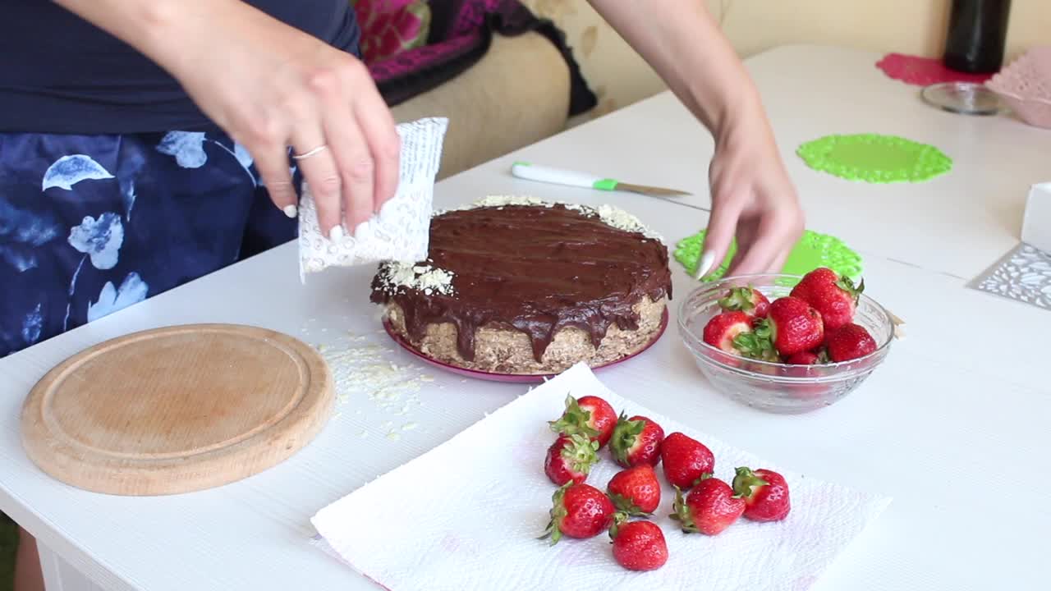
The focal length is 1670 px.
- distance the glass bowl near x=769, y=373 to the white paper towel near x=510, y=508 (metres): 0.21
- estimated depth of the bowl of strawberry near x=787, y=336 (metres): 1.14
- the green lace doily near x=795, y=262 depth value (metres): 1.37
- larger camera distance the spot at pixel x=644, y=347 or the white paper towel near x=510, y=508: spot at pixel x=644, y=347
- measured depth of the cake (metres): 1.19
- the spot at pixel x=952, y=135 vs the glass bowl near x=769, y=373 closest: glass bowl near x=769, y=373
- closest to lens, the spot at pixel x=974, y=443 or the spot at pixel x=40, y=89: spot at pixel x=974, y=443
